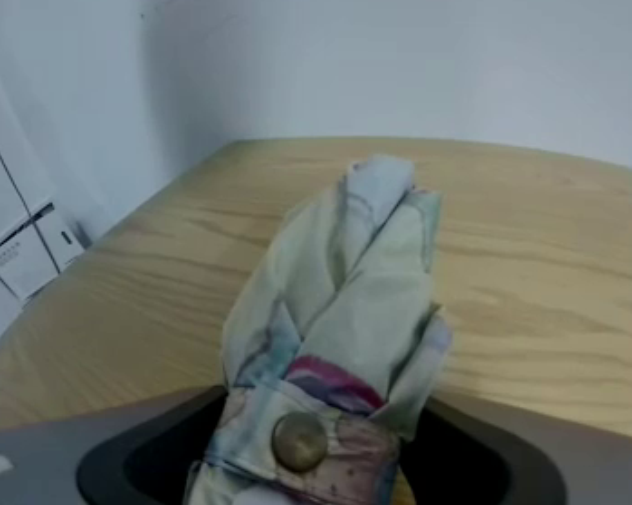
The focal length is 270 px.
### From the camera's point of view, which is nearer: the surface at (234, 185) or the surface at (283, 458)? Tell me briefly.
The surface at (283, 458).

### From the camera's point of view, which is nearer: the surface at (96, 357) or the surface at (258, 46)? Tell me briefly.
The surface at (96, 357).

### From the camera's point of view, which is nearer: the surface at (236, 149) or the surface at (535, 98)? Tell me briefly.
The surface at (535, 98).

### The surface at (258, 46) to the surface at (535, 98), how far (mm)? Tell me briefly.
Looks like 354 millimeters.

